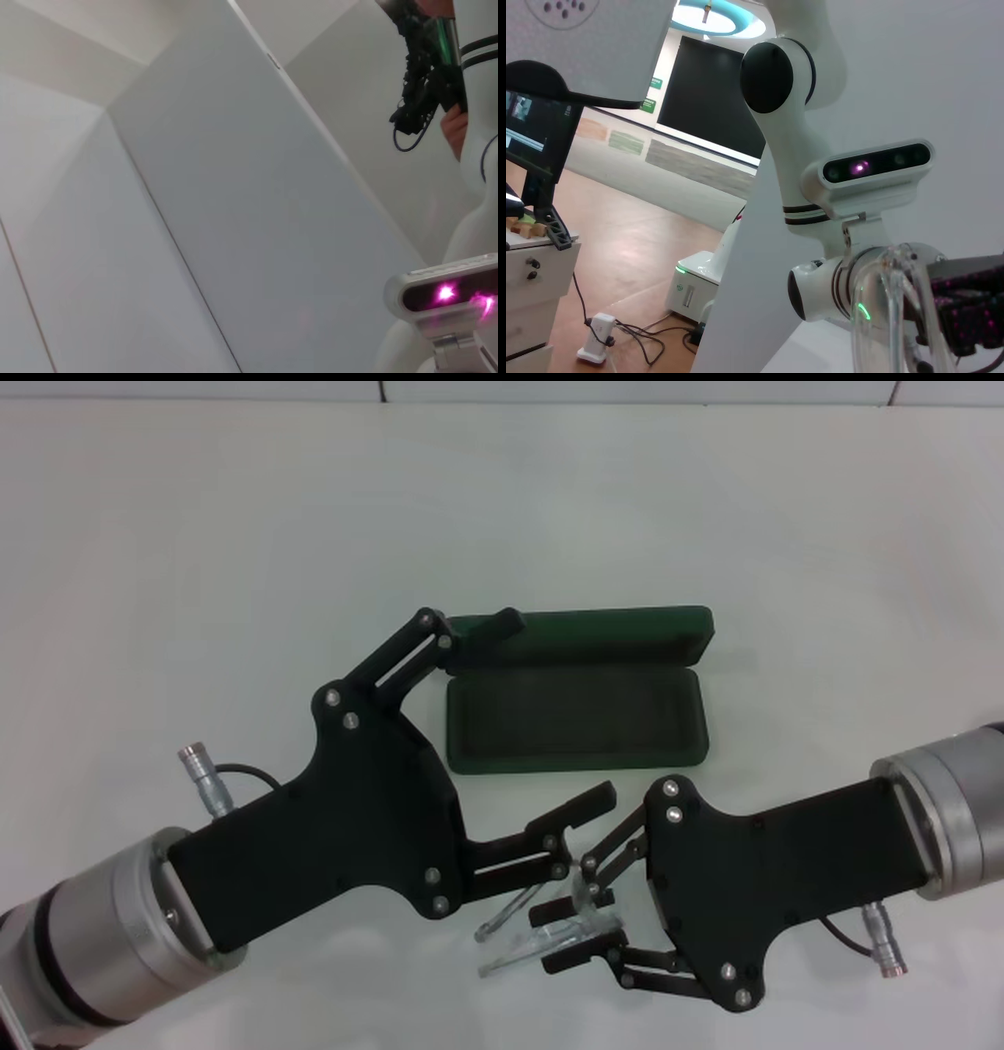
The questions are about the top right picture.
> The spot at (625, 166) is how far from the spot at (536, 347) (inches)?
128.9 inches
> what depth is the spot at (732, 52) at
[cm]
577.7 centimetres
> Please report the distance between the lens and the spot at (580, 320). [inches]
75.4 inches
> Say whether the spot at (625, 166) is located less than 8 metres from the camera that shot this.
yes
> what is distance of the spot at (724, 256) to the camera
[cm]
210.0 centimetres
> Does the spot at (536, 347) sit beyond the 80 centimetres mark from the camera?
yes
